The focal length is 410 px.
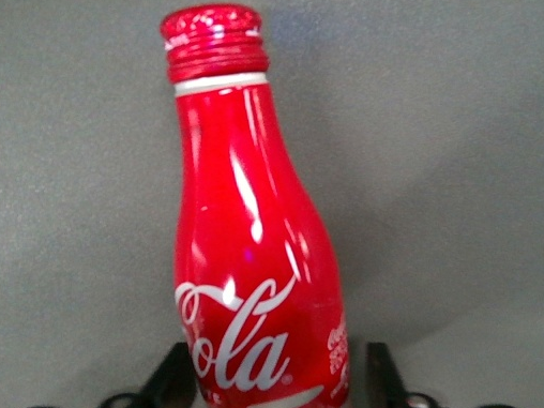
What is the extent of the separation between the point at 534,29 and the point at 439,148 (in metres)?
0.050

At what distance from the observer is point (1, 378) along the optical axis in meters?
0.162

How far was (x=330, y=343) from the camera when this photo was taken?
12.3 centimetres

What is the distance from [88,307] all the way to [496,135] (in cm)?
16.2

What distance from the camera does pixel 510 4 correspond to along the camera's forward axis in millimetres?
134

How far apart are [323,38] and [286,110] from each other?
27 mm

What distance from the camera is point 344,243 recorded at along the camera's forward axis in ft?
0.499

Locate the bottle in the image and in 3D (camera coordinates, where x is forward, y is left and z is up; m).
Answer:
(255, 282), at (0.111, 0.004, -0.021)

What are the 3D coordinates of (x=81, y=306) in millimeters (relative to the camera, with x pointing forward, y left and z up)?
(156, 70, -38)

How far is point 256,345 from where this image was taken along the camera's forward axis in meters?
0.114

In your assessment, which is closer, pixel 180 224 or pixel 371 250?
pixel 180 224

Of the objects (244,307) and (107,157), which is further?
(107,157)

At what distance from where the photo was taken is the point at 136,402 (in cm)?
10.8

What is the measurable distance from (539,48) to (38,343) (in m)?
0.211

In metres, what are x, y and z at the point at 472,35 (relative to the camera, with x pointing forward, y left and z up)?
(0.136, -0.068, 0.057)

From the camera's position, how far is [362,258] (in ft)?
0.503

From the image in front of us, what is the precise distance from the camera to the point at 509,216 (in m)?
0.150
